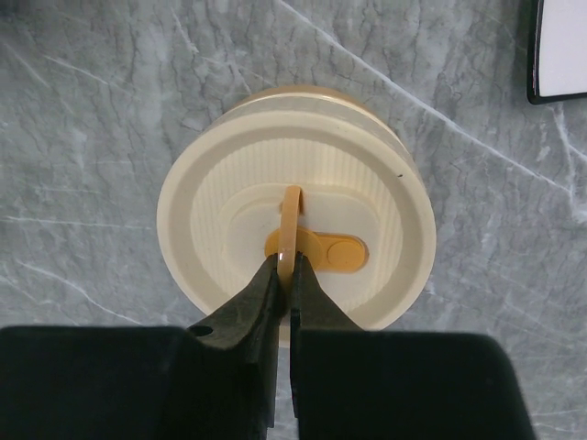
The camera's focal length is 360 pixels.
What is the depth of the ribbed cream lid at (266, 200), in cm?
13.5
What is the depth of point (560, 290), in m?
0.25
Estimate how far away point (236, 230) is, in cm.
14.8
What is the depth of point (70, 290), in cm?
24.9
